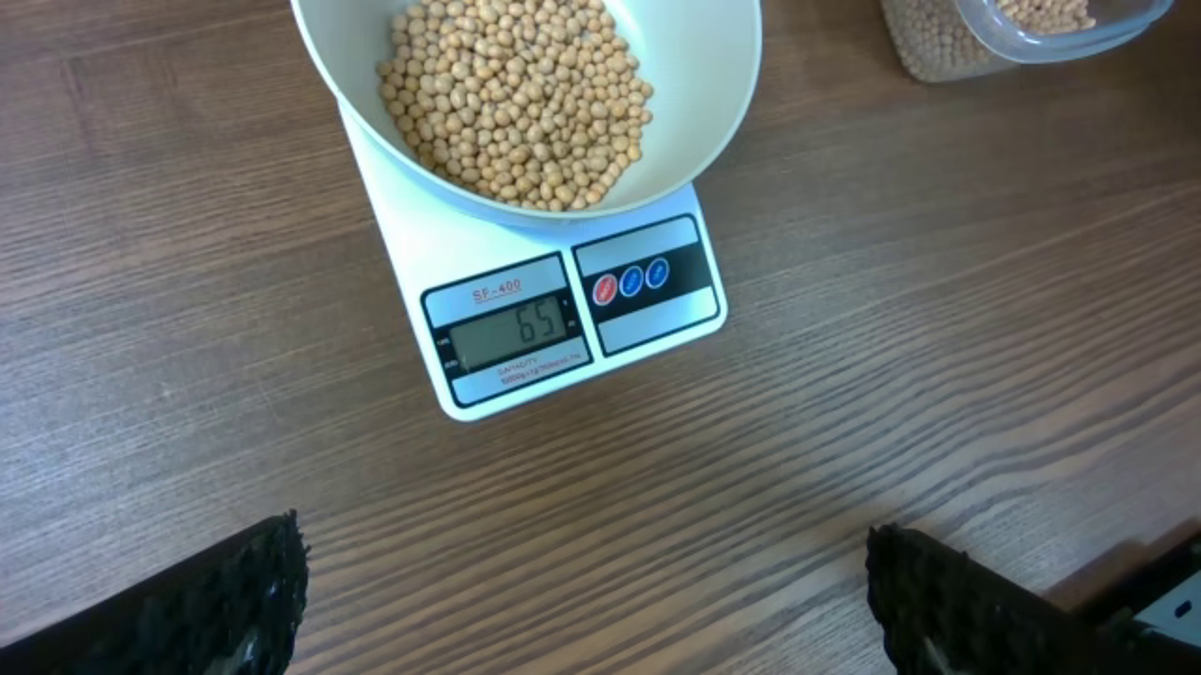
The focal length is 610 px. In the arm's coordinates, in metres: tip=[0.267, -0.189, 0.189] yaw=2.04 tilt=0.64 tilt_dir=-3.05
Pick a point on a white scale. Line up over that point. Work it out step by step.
White scale: at (545, 306)
Spot straight below the gripper: (487, 463)
Gap right in the image ≈ 0.023 m
Gap up in the image ≈ 0.074 m
Image right, in the arm's axes = (cos(yaw), sin(yaw)) = (cos(2.04), sin(2.04)) = (-0.452, 0.892)
Image up, in the arm's axes = (-sin(yaw), cos(yaw)) = (-0.892, -0.452)
Move = gap right × image right + gap up × image up = 0.023 × (-0.452, 0.892) + 0.074 × (-0.892, -0.452) = (-0.076, -0.013) m
Goal = tip + move = (0.267, -0.189) + (-0.076, -0.013) = (0.191, -0.202) m
Distance to move = √((-0.076)² + (-0.013)²) = 0.077 m
Already lined up (within 0.02 m)? 0.077 ≥ 0.02, so no
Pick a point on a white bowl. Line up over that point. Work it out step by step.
White bowl: at (695, 38)
Spot straight below the gripper: (487, 463)
Gap right in the image ≈ 0.078 m
Gap up in the image ≈ 0.187 m
Image right, in the arm's axes = (cos(yaw), sin(yaw)) = (cos(2.04), sin(2.04)) = (-0.452, 0.892)
Image up, in the arm's axes = (-sin(yaw), cos(yaw)) = (-0.892, -0.452)
Move = gap right × image right + gap up × image up = 0.078 × (-0.452, 0.892) + 0.187 × (-0.892, -0.452) = (-0.202, -0.015) m
Goal = tip + move = (0.267, -0.189) + (-0.202, -0.015) = (0.065, -0.204) m
Distance to move = √((-0.202)² + (-0.015)²) = 0.203 m
Already lined up (within 0.02 m)? 0.203 ≥ 0.02, so no
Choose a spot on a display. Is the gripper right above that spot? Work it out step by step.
Display: at (511, 330)
Spot straight below the gripper: (487, 463)
Gap right in the image ≈ 0.007 m
Gap up in the image ≈ 0.061 m
Image right, in the arm's axes = (cos(yaw), sin(yaw)) = (cos(2.04), sin(2.04)) = (-0.452, 0.892)
Image up, in the arm's axes = (-sin(yaw), cos(yaw)) = (-0.892, -0.452)
Move = gap right × image right + gap up × image up = 0.007 × (-0.452, 0.892) + 0.061 × (-0.892, -0.452) = (-0.058, -0.021) m
Goal = tip + move = (0.267, -0.189) + (-0.058, -0.021) = (0.209, -0.210) m
Distance to move = √((-0.058)² + (-0.021)²) = 0.062 m
Lined up (within 0.02 m)? 0.062 ≥ 0.02, so no
